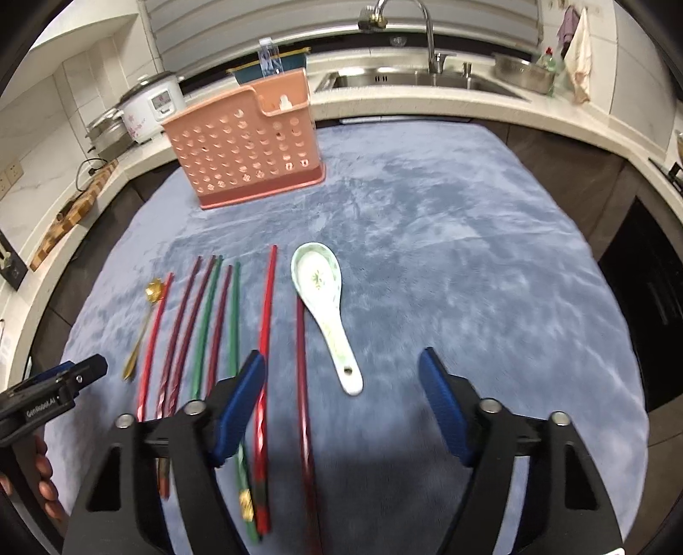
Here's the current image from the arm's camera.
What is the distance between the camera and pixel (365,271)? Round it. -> roughly 21 centimeters
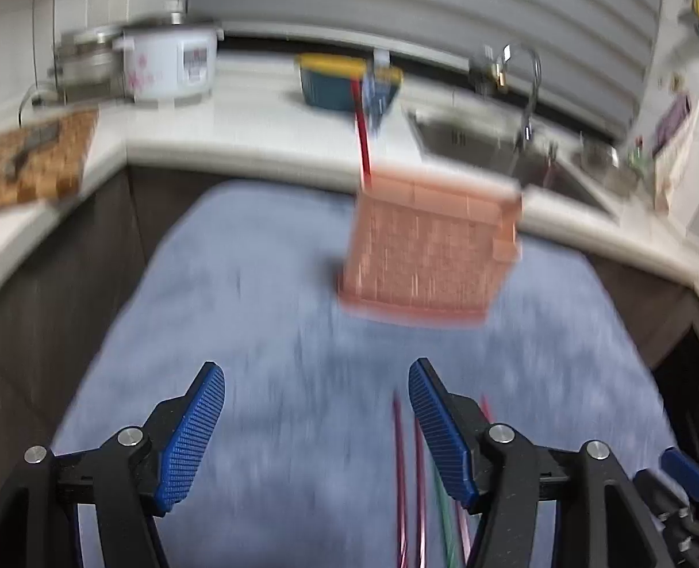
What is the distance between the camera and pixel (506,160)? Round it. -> roughly 100 centimeters
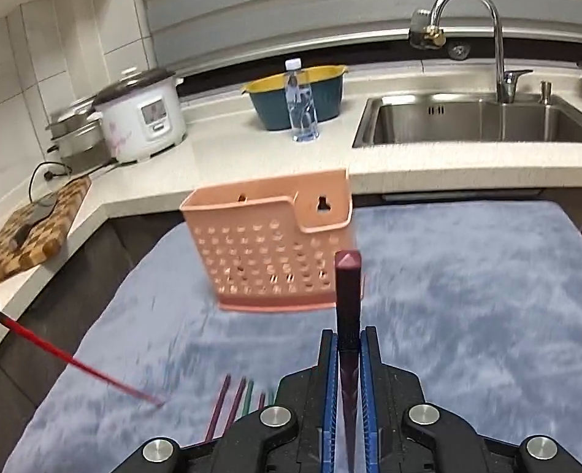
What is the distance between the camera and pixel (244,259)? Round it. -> roughly 43 centimeters
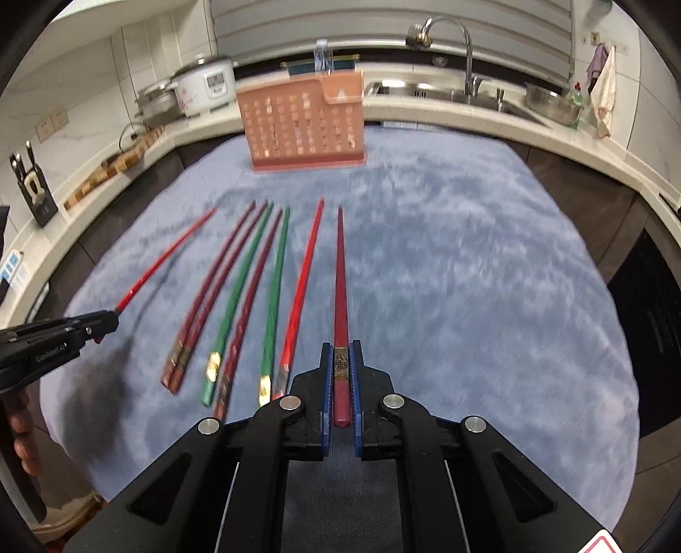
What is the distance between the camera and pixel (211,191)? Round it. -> roughly 36 centimeters
